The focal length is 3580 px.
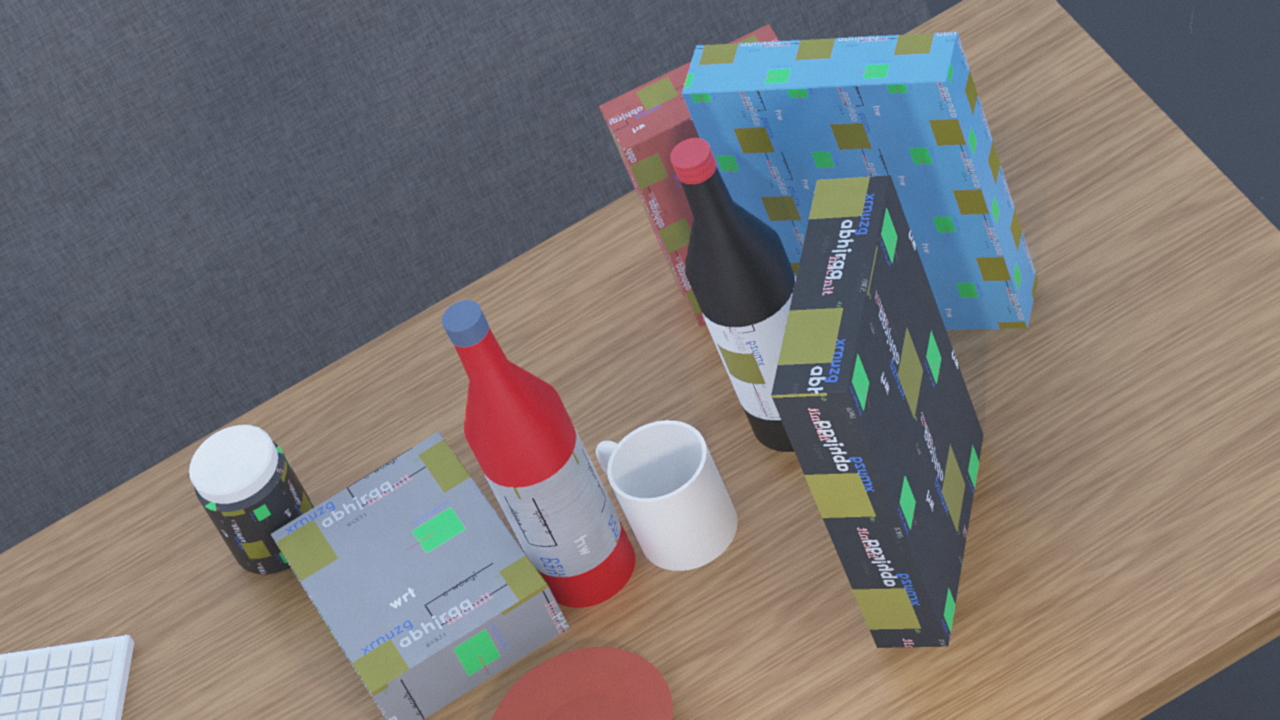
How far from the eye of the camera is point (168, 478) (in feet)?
9.75

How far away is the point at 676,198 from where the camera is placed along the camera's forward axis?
110.31 inches

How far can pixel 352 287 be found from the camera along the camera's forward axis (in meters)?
3.42

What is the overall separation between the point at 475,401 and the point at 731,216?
233 millimetres

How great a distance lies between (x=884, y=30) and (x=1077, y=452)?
2.998 ft

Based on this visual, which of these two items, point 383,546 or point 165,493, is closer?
point 383,546

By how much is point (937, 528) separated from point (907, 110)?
0.31 meters

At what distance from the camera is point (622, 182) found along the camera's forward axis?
137.47 inches

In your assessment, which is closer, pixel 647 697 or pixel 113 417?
pixel 647 697

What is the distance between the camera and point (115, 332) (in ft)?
10.94

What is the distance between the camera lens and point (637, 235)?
2.99 metres

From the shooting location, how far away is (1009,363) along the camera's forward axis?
109.37 inches

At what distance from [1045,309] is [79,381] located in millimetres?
1006

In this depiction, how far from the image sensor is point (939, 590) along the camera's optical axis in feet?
8.53

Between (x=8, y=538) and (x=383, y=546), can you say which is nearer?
(x=383, y=546)

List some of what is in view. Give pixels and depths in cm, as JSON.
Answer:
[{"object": "box", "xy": [879, 412], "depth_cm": 247.6}]

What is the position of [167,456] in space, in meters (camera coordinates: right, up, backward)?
(-0.456, -0.093, -3.452)

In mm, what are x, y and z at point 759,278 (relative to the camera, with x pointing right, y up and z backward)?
(89, 60, -2650)
